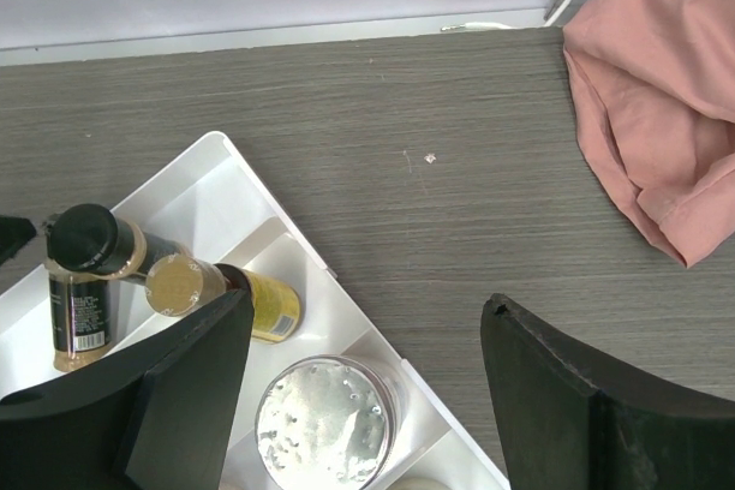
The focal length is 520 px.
Robot self-check: advance 40 centimetres in gripper direction; still short of the tray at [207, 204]? -> no
Give the along-axis distance from the fingertip plane to the pink cloth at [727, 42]. Use a full sentence. -> The along-axis distance from the fingertips to the pink cloth works out to 21 centimetres.
Relative to the gripper, how far over to the left or right is the black-capped jar at [100, 245]? Use a full sentence. -> Measured sideways from the fingers, the position of the black-capped jar at [100, 245] is 15 centimetres to the left.
If the gripper were to line up with the silver lid at [327, 420], would it shift left or right? Use a full sentence. -> Relative to the end effector, the silver lid at [327, 420] falls on the left.
Side of the pink cloth with respect to the end effector: left or right? Use a full sentence. -> To center on the pink cloth, the arm must translate right.
How far is the tray laterally from where the fingertips are? Use a full sentence. -> Lining my fingers up with the tray takes a sideways move of 12 centimetres to the left.
